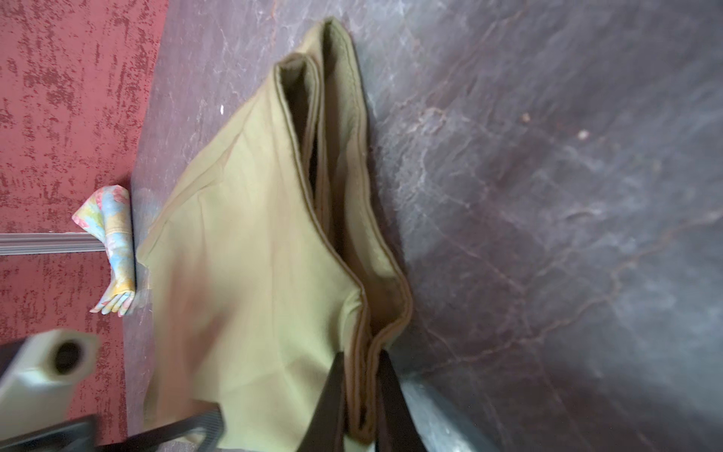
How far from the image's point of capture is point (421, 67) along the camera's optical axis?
9.6 centimetres

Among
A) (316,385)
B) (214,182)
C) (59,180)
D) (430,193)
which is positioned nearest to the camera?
(430,193)

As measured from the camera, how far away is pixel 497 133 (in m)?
0.079

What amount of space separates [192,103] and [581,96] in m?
0.334

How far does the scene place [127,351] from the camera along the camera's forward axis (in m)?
0.544

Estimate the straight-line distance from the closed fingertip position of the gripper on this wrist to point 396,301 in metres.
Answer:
0.027

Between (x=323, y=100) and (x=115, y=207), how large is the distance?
62.8 cm

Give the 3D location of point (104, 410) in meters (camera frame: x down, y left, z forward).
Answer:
(0.389, 0.557, 0.560)

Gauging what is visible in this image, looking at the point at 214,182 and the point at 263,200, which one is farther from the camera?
the point at 214,182

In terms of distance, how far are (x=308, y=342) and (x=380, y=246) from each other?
5.3 cm

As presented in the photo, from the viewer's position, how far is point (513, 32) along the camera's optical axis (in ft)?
0.249

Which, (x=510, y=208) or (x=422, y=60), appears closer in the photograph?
(x=510, y=208)

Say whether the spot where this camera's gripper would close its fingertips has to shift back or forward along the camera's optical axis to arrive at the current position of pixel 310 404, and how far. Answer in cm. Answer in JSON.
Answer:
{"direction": "forward", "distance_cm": 2.2}

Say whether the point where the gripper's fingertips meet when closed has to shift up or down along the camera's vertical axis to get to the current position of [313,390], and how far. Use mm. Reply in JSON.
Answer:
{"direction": "down", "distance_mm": 21}

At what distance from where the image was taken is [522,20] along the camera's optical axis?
75 mm

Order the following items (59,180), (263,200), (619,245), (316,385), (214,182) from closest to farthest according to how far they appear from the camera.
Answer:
(619,245), (316,385), (263,200), (214,182), (59,180)

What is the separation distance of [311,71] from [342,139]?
1.40 inches

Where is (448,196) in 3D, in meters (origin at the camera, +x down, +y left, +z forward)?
(-0.008, -0.032, 0.088)

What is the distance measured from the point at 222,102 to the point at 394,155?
19.5 centimetres

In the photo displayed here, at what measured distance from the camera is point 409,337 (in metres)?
0.097

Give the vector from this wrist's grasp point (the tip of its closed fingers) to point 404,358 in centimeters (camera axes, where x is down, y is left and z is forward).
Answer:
(-0.1, -1.8, 0.3)

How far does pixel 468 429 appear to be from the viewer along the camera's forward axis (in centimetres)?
8.2

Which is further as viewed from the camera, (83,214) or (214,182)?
(83,214)

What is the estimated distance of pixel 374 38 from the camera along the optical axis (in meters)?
0.111

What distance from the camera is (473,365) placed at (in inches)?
3.21

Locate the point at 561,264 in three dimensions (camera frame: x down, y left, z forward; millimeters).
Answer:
(11, -55, 68)

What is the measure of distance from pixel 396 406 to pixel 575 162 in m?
0.076
